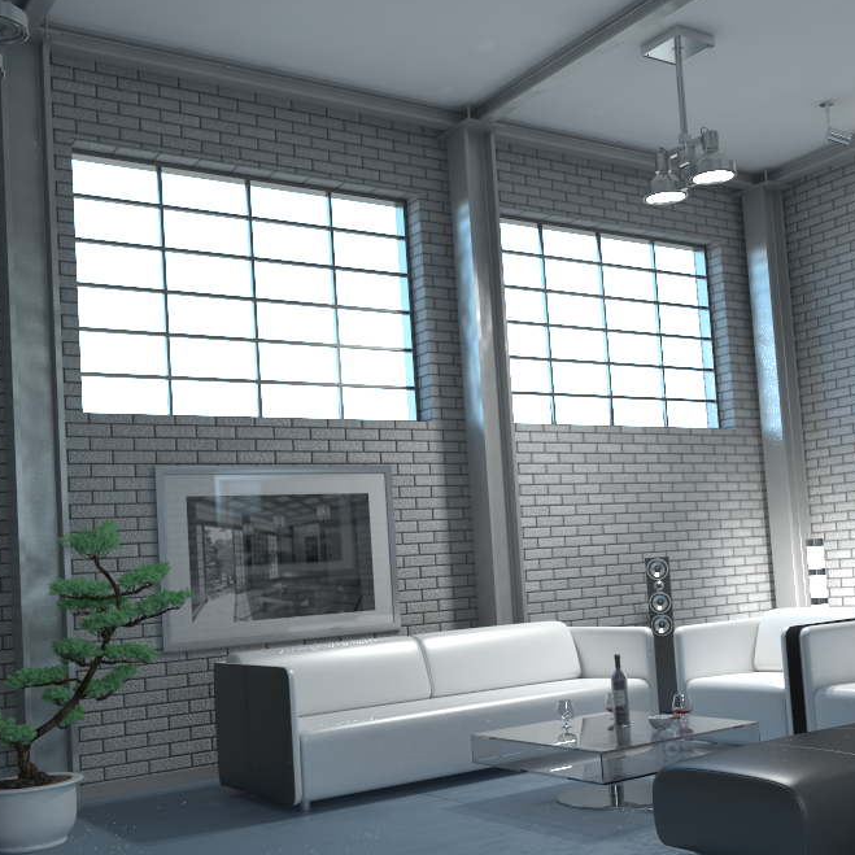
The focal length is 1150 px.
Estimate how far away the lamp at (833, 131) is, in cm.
769.2
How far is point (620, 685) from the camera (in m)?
5.13
